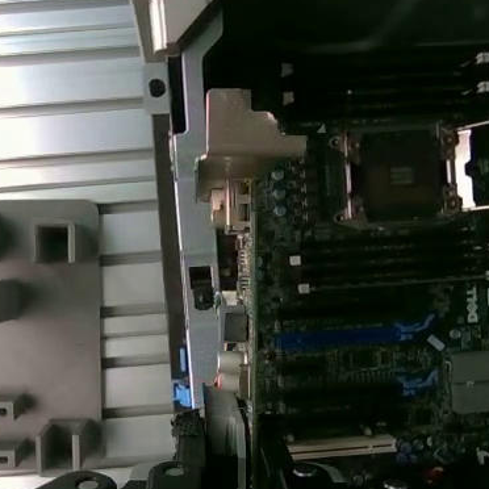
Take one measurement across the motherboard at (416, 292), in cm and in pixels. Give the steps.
Real span ≈ 25.5 cm
Opposite edges: (408, 123), (425, 463)
Apparent span = √((425 − 408)² + (463 − 123)²) = 340 px
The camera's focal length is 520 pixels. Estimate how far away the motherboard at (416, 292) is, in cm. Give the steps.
Distance from the camera = focal length × real span ÷ apparent span = 520 × 25.5 ÷ 340 = 39.0 cm
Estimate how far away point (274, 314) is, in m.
0.384
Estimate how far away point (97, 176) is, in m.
0.399
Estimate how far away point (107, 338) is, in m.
0.403
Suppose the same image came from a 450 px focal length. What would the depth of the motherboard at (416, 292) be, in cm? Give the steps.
Distance from the camera = focal length × real span ÷ apparent span = 450 × 25.5 ÷ 340 = 33.8 cm
